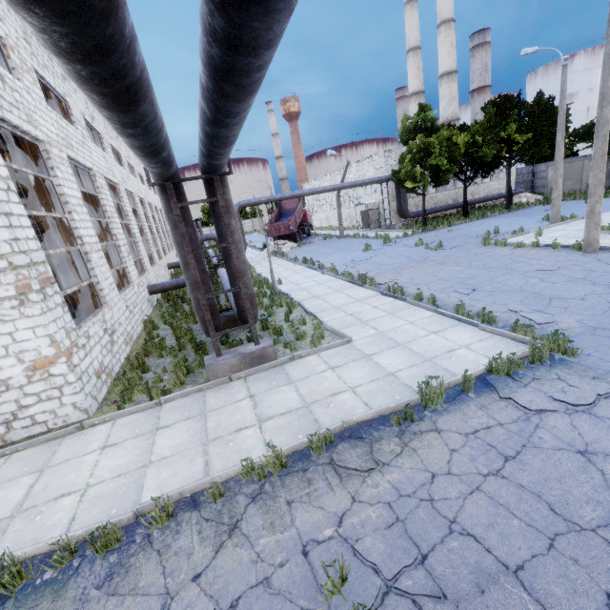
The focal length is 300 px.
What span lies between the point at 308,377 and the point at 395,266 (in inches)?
428

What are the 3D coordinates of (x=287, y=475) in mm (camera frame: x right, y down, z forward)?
(-267, 2576, 4617)

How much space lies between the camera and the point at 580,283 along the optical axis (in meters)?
9.51

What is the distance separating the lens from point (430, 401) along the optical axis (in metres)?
5.43

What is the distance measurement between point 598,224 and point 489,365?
35.0 feet

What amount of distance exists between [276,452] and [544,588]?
3.40 m

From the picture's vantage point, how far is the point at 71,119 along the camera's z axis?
12391mm

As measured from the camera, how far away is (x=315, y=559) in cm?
340

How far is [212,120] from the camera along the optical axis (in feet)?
11.7

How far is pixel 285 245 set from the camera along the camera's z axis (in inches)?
1259

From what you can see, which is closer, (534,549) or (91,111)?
(534,549)

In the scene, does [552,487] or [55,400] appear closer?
[552,487]

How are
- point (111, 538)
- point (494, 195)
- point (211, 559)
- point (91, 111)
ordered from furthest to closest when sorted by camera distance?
point (494, 195), point (91, 111), point (111, 538), point (211, 559)

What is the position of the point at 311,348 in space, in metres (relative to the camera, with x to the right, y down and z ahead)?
(0.17, 1.18, 8.32)

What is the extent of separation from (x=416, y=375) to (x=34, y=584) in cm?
659

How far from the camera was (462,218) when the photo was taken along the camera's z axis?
28.5 metres

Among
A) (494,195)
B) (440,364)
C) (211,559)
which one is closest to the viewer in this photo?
(211,559)

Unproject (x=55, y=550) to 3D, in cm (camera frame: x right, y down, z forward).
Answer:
(-338, 333, 413)

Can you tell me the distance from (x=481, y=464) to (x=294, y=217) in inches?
1299

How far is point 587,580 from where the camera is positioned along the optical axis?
285cm

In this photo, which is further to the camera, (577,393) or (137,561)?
(577,393)

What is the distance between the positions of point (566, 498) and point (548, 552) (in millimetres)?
792

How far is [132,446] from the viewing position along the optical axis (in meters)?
5.94
